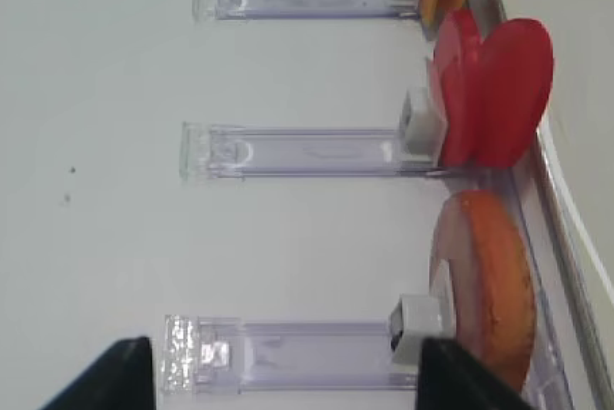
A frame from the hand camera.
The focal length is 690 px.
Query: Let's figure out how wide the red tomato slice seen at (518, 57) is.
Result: 3.0 centimeters
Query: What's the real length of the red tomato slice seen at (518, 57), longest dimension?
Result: 7.1 centimeters
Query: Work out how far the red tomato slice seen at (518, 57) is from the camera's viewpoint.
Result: 33.3 centimeters
